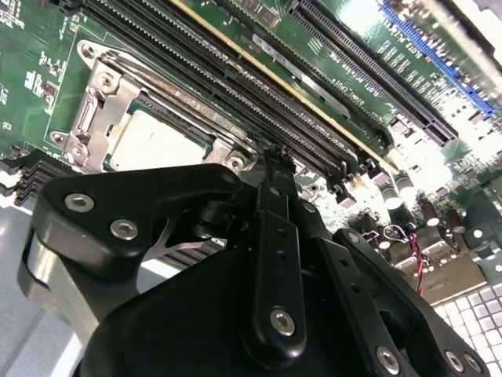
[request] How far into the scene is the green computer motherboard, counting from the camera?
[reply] About 12.3cm.
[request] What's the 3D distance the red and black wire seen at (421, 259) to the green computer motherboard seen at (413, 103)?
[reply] ~8.0cm
